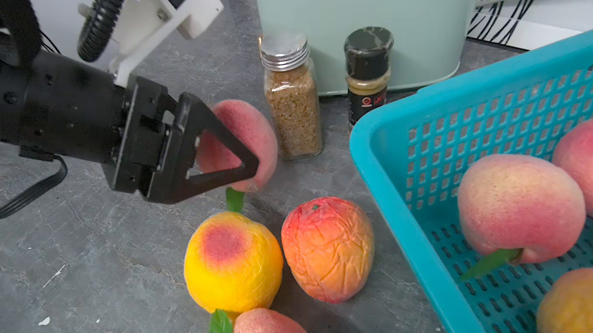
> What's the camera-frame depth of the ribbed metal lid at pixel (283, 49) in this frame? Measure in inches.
9.8
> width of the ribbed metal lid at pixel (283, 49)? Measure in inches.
1.6
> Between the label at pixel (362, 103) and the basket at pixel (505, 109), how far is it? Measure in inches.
4.4
